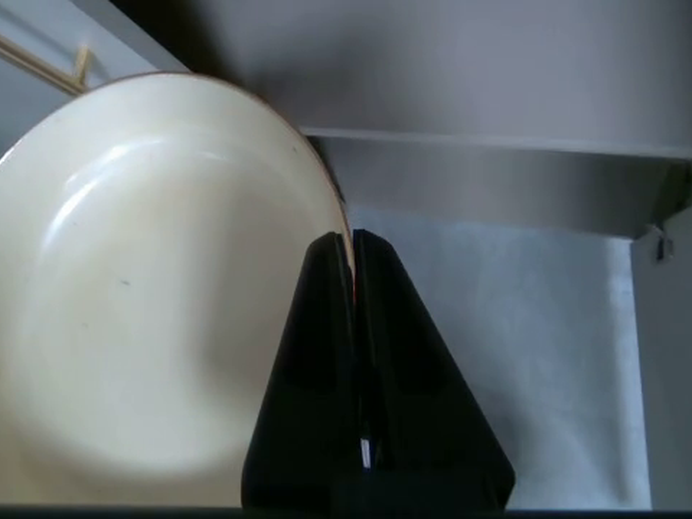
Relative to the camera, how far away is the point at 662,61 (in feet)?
1.19

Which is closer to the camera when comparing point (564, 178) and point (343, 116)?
point (343, 116)

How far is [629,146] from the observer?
1.235 ft

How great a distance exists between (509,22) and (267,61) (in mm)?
222

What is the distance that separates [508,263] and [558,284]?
7.9cm

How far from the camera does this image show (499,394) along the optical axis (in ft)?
2.42

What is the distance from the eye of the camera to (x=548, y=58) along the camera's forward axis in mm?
381

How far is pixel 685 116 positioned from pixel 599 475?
53.0 centimetres

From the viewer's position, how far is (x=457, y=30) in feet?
1.29

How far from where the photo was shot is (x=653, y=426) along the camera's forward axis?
0.56 m

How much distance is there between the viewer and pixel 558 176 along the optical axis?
2.127 feet

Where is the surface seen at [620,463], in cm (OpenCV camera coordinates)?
(37.9, 28.3, 67.7)

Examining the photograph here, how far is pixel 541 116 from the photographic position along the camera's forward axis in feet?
1.28

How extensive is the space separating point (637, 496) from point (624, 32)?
0.60 m

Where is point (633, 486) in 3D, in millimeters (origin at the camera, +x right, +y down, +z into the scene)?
(390, 309, 667)

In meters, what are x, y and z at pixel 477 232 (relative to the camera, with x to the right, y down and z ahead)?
(0.212, -0.044, 0.783)

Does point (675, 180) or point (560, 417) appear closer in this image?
point (675, 180)

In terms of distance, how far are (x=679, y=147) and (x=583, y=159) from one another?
0.28 meters

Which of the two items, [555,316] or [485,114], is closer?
[485,114]

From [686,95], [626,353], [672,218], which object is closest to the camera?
[686,95]

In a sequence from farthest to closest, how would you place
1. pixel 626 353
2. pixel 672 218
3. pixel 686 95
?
pixel 626 353 → pixel 672 218 → pixel 686 95

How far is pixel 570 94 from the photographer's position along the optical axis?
1.254 ft

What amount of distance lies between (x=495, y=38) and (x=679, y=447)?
44.0cm
